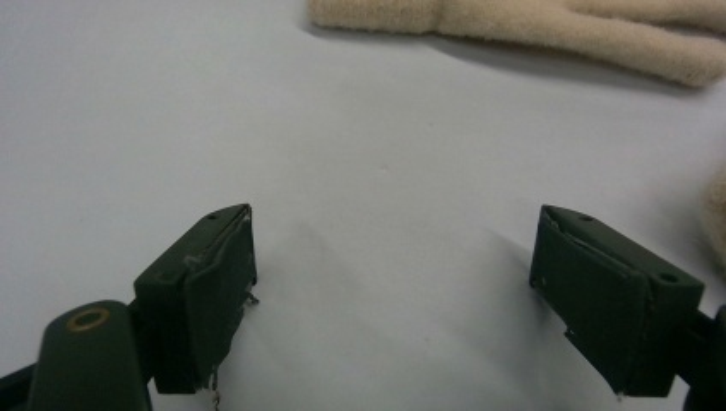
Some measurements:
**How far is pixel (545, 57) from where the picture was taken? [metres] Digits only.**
0.149

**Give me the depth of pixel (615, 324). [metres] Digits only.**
0.064

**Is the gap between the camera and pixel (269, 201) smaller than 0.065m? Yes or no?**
No.

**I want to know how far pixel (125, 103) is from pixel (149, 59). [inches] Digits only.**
0.9

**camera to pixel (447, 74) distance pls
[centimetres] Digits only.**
14.4

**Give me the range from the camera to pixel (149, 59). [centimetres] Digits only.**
14.8

